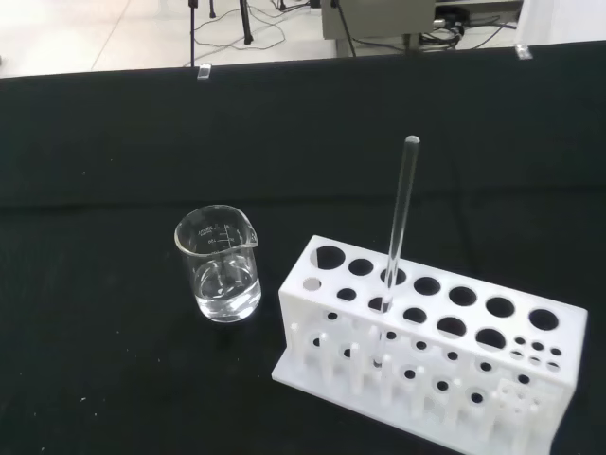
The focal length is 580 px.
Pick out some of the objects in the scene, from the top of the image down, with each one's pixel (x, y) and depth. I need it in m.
1. glass stirring rod: [412, 143]; 0.340 m
2. glass beaker: [217, 243]; 0.571 m
3. white test tube rack: [466, 365]; 0.433 m

